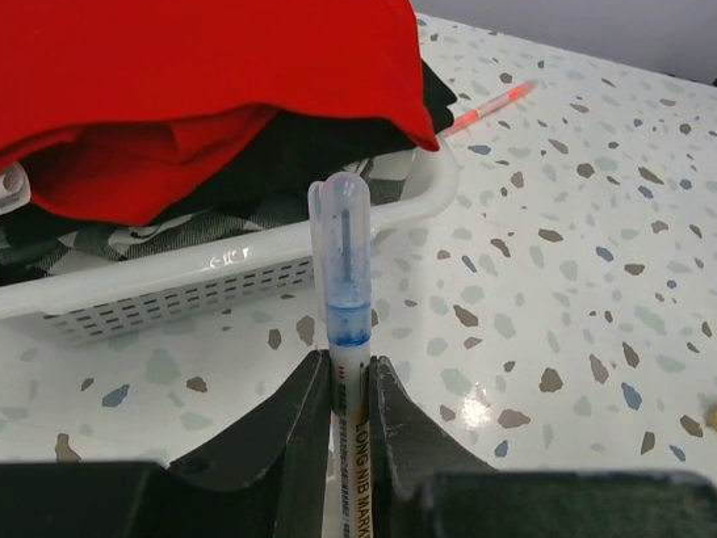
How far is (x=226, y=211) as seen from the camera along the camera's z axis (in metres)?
0.247

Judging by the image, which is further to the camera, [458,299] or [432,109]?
[458,299]

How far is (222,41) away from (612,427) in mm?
307

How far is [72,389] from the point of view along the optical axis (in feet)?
0.927

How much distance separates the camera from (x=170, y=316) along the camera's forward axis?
30.0 cm

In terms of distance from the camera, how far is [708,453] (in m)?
0.313

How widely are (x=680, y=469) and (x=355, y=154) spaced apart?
0.277 meters

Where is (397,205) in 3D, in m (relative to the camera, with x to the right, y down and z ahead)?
(0.019, -0.031, 0.253)

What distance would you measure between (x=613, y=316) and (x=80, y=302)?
1.108ft

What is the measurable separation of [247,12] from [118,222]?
10.7 centimetres

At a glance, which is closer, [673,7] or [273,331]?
[273,331]

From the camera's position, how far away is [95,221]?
0.651ft

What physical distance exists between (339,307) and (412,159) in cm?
17.4

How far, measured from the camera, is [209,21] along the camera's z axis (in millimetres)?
218

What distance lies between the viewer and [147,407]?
282mm

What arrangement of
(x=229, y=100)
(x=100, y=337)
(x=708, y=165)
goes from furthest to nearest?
(x=708, y=165) > (x=100, y=337) > (x=229, y=100)

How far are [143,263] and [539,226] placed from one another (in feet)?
1.004

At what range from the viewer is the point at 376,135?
23.3 centimetres

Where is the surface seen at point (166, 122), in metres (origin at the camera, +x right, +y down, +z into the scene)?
(-0.070, -0.053, 0.189)

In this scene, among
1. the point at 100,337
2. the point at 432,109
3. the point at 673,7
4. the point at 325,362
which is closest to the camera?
the point at 325,362

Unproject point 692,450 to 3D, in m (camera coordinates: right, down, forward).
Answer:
(0.213, 0.116, 0.312)

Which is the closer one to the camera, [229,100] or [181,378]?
[229,100]

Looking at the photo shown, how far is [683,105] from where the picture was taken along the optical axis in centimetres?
54.8
